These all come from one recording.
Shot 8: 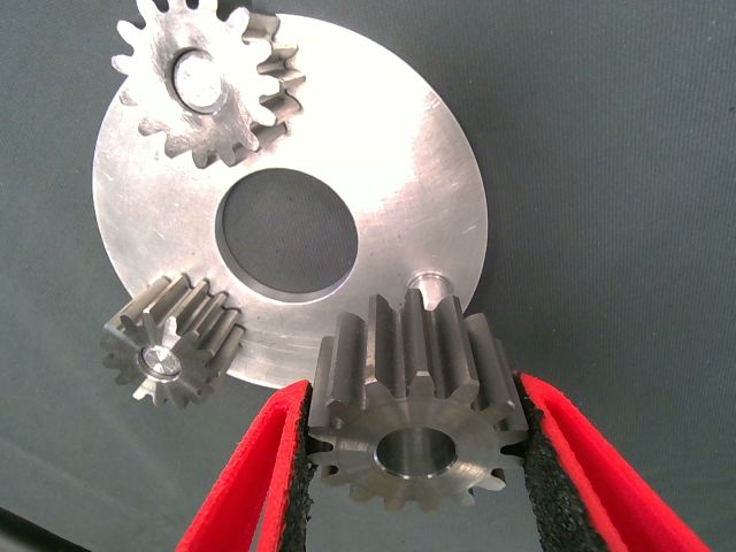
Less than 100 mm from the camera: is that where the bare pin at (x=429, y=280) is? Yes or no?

No.

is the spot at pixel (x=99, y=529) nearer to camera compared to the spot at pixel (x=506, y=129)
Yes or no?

No.

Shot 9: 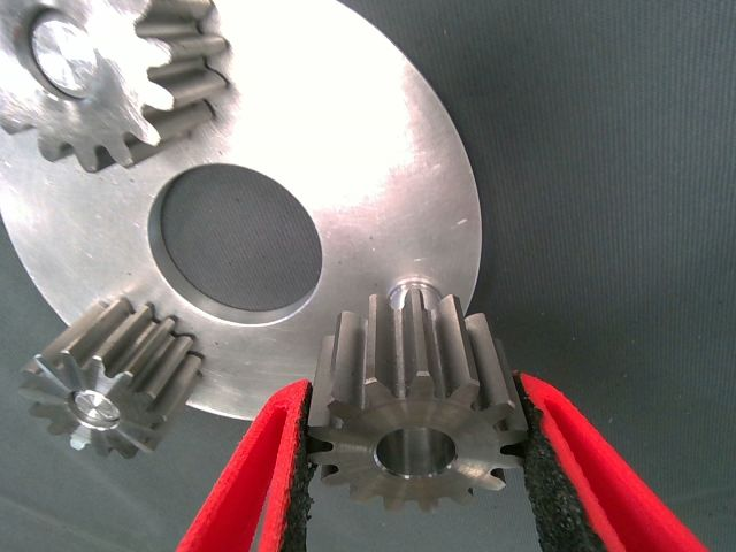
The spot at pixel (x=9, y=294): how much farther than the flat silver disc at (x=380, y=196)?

Around 30 mm.

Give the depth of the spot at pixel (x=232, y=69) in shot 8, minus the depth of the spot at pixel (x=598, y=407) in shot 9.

-48 mm.

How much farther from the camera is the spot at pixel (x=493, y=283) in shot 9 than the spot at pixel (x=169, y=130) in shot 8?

20 mm.

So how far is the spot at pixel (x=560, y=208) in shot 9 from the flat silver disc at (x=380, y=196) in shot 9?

Around 48 mm.

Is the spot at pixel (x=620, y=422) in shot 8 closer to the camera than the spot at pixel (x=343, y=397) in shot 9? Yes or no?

No.

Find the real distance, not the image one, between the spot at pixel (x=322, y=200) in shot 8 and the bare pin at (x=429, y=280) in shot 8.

Around 45 mm.

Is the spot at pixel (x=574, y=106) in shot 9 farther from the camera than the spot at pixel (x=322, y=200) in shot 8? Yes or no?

No.

